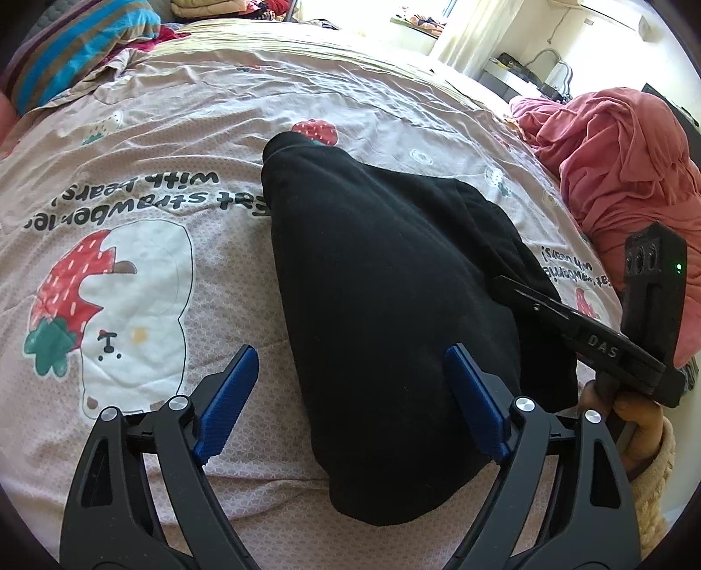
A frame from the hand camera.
quick q: the strawberry bedspread at (175, 145) farther from cam than the black garment at (385, 280)? Answer yes or no. -> Yes
I'd like to know the distance between the strawberry bedspread at (175, 145) and the black garment at (385, 280). In cm, please. Answer in a sentence. -> Between the strawberry bedspread at (175, 145) and the black garment at (385, 280), the distance is 24.9 centimeters.
What distance is the spot at pixel (264, 483) from the camera at? In cm, please. Answer in a sentence. -> The spot at pixel (264, 483) is at a depth of 10.1 centimeters.
How far is it from the spot at pixel (545, 319) over to the spot at pixel (427, 152)? In cm, please. Reply in plain English. -> Straight-line distance, the spot at pixel (545, 319) to the spot at pixel (427, 152): 28.5 centimeters.
